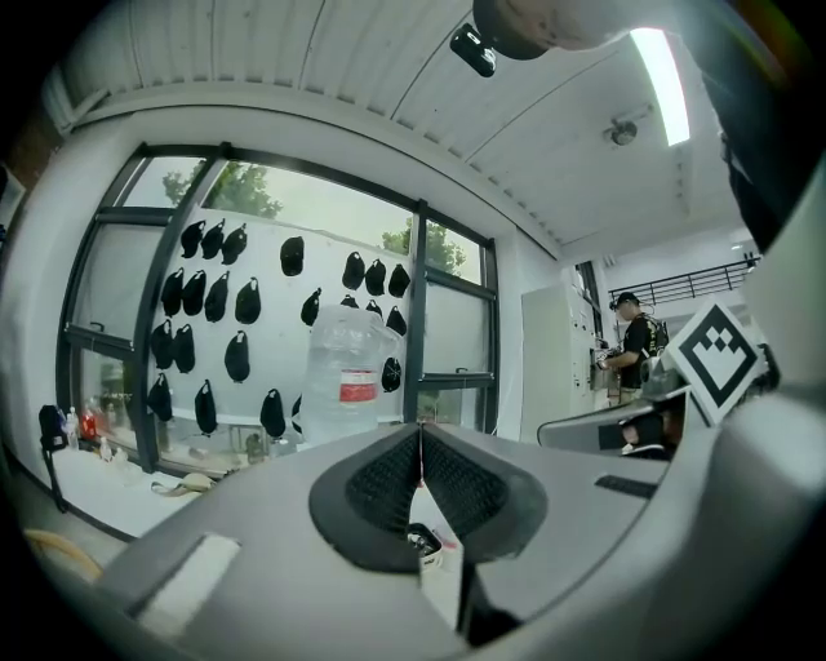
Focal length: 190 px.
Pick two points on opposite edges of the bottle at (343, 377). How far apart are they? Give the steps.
Real size ~ 23.4 cm
Endpoints: (306, 371), (377, 383)
Size in the image = sqrt((377 - 306)**2 + (383 - 371)**2) = 72 px
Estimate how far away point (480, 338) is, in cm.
174.1
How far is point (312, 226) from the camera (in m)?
1.138
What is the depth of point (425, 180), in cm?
136.3
